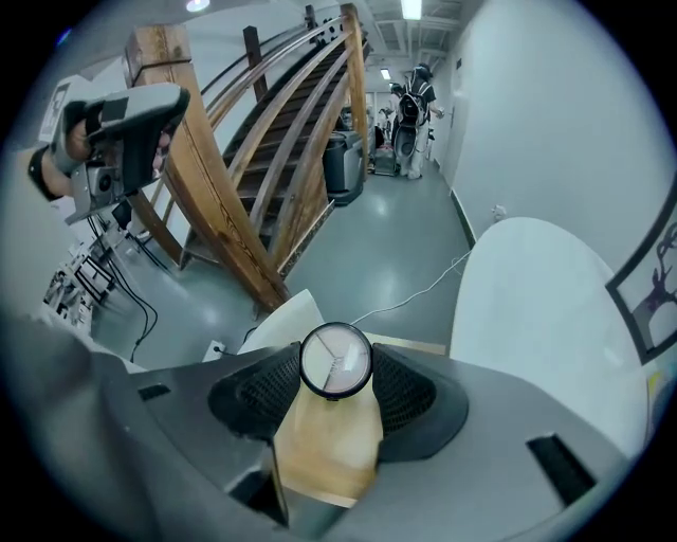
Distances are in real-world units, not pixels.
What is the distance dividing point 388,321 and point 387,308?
3.04 inches

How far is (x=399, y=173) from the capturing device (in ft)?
6.900

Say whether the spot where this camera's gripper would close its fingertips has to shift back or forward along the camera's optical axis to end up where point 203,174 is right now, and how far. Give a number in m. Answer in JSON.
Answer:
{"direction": "forward", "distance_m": 0.230}

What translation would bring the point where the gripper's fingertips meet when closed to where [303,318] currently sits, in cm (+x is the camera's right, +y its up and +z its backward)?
(-3.7, -0.9, -8.3)

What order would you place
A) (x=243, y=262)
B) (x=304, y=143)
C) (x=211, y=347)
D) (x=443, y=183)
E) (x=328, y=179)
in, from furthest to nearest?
(x=443, y=183), (x=328, y=179), (x=304, y=143), (x=211, y=347), (x=243, y=262)

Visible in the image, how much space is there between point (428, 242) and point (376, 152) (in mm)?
1663

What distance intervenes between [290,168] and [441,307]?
135.3cm

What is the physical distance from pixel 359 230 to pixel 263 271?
91.5 centimetres

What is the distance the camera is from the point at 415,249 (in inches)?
45.30

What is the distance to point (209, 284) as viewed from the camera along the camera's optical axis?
1.108m

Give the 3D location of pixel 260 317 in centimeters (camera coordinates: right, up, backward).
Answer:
(-47.5, -29.9, -90.1)

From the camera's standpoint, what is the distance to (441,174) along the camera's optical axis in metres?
2.168

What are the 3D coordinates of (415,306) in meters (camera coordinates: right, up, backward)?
(0.448, -0.223, -0.867)

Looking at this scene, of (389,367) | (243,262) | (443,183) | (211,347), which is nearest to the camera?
(389,367)

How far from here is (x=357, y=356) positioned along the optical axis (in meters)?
0.094

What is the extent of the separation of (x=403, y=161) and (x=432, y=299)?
203.8 centimetres

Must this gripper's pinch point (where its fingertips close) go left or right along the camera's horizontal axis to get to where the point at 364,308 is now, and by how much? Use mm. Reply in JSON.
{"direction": "right", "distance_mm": 157}

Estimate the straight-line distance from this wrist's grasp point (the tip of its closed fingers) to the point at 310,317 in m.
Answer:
0.099

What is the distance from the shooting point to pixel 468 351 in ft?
0.235

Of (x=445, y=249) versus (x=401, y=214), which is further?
(x=401, y=214)

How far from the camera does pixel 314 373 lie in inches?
3.52

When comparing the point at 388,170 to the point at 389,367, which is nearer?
the point at 389,367

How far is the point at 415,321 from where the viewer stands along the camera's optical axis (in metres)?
0.813

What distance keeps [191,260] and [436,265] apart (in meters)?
2.247

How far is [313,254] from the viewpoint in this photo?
1.225 meters

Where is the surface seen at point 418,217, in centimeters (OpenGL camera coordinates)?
(77.2, 49.0, -141.3)

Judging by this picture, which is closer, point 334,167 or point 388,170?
point 334,167
